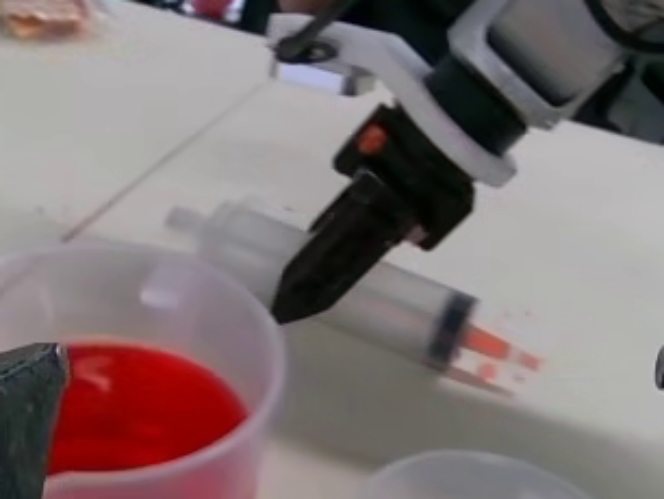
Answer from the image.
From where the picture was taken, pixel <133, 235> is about 44.3cm away.
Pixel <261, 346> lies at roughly 23.0cm from the camera.
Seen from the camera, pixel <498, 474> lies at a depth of 22.4cm.
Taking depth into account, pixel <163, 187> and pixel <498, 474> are 32.1cm apart.
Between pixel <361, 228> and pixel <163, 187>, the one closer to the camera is pixel <361, 228>.
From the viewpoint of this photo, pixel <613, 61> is 32.9cm away.
